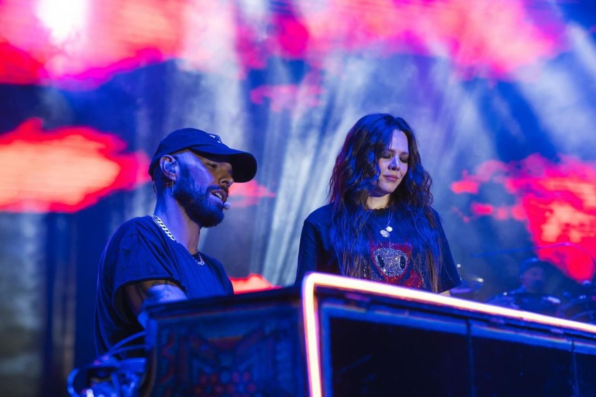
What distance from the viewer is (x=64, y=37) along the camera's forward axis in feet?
32.1

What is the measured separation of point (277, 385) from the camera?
2520 millimetres

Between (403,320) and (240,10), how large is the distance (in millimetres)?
8437

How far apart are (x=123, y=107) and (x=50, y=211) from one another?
106 cm

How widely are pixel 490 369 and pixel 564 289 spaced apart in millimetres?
10486

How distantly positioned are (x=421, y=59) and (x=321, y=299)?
9.86m

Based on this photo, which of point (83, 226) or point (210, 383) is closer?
point (210, 383)

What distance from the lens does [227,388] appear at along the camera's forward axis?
267cm

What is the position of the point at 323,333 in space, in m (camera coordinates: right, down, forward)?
(0.05, 0.24, 2.48)

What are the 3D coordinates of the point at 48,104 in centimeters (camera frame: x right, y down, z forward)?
(-175, -66, 978)

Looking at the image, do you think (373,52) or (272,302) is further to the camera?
(373,52)

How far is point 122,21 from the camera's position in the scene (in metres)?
10.2

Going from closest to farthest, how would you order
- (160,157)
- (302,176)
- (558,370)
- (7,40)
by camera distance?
1. (558,370)
2. (160,157)
3. (7,40)
4. (302,176)

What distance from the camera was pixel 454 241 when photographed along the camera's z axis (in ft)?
41.3

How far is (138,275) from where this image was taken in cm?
390

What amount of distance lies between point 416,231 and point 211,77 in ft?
17.9

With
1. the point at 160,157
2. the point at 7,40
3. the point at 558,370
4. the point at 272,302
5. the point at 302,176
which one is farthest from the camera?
the point at 302,176

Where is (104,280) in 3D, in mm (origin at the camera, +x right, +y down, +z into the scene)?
(-582, 248, 4203)

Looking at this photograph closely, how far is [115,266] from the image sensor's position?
13.3ft

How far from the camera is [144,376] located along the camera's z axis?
9.46 feet

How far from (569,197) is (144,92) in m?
4.71

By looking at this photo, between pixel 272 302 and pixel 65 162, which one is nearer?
pixel 272 302

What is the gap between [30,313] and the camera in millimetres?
9492
